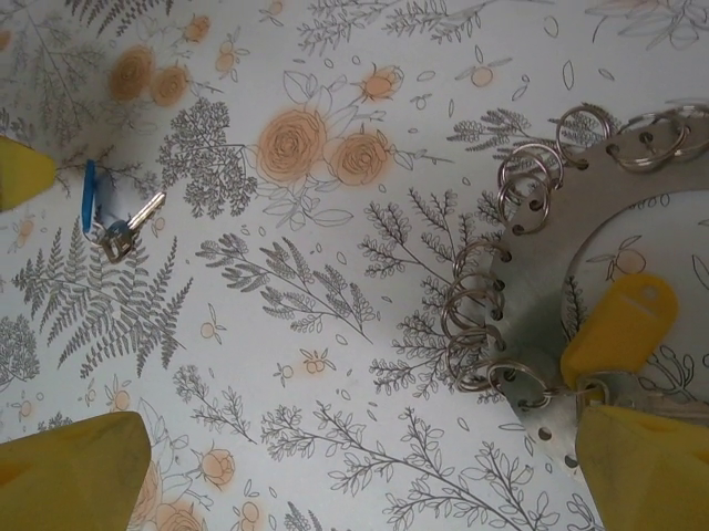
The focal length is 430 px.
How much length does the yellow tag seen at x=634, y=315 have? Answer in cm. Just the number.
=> 4.0
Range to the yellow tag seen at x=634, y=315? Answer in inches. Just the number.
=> 5.8
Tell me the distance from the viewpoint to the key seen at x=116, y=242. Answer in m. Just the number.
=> 0.258
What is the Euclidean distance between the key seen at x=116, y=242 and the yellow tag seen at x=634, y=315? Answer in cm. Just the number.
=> 26.6
